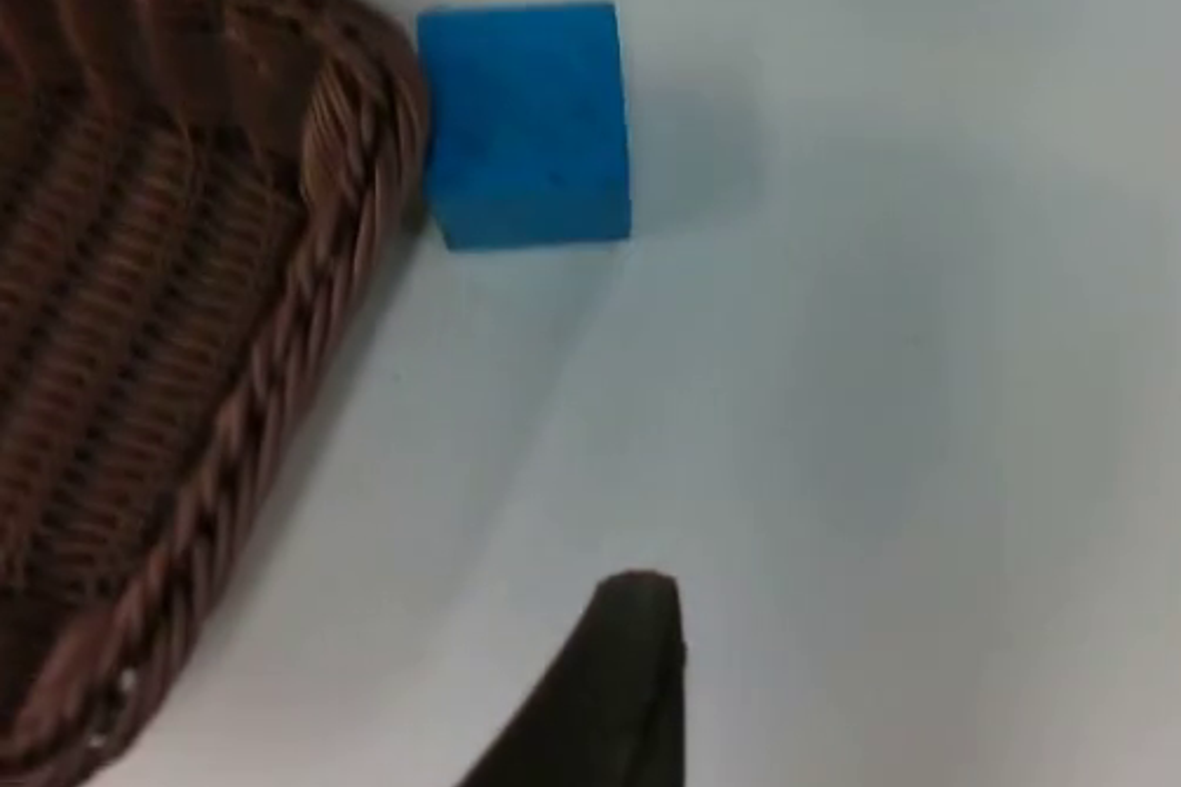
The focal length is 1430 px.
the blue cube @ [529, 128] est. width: 4.7 centimeters
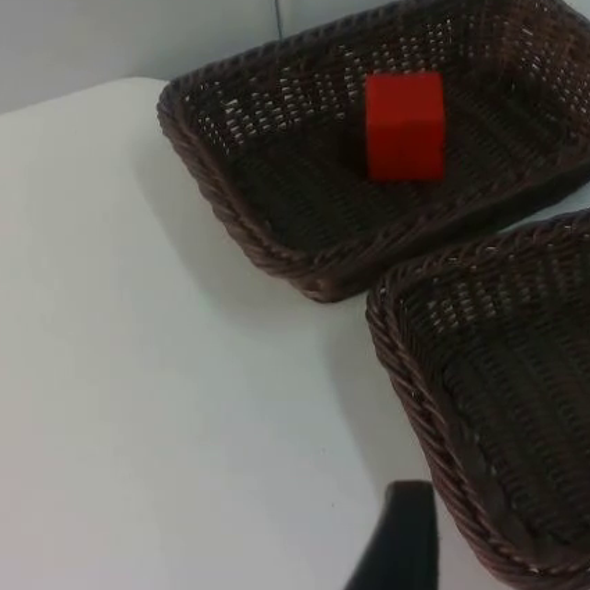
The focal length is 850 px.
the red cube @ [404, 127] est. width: 4.9 centimeters
